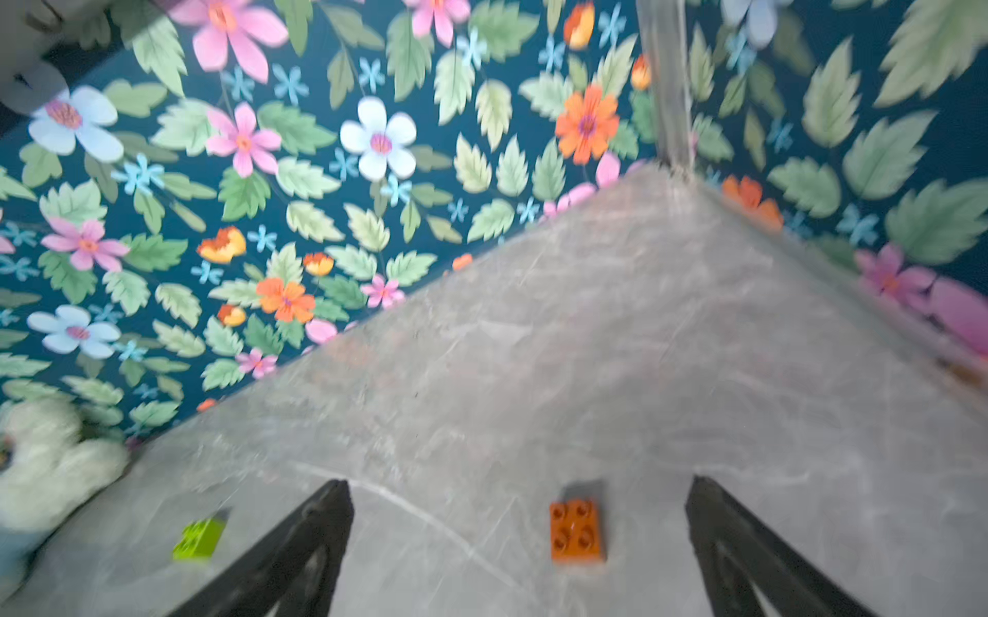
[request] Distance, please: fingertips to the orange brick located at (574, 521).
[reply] 174 millimeters
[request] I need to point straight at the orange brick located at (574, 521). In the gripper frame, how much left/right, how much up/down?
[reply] right: 42 millimeters, then down: 144 millimeters
